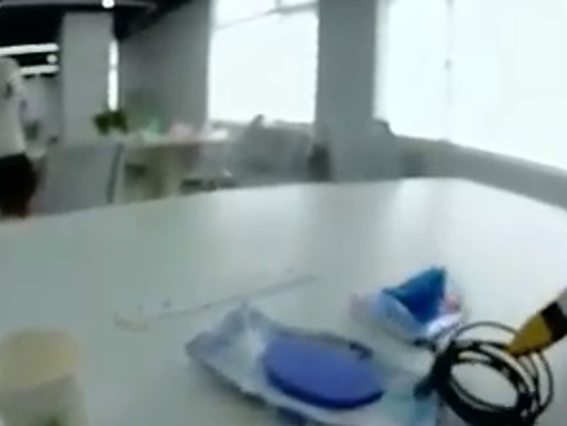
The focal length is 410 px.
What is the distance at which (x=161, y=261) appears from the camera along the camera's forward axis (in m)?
0.585

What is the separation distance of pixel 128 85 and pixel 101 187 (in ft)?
17.433

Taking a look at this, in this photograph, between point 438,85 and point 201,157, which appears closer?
point 438,85

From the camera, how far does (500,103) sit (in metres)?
2.195

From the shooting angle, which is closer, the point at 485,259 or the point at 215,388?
the point at 215,388

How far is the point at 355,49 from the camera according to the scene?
2.990 m

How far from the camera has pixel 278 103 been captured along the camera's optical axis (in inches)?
149.55

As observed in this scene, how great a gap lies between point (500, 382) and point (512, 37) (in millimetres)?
2437

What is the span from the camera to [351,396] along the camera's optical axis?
11.42 inches

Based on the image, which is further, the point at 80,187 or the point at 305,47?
the point at 305,47

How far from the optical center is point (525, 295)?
551mm

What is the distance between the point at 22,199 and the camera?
200.9 cm

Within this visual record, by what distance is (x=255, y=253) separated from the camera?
2.103 ft

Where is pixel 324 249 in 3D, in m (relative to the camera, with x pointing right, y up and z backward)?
(0.070, -0.061, -0.687)

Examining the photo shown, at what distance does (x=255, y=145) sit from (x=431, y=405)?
2577 millimetres

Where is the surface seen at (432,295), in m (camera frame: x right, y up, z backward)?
(0.185, -0.095, -0.473)

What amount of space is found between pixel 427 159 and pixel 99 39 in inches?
183.02
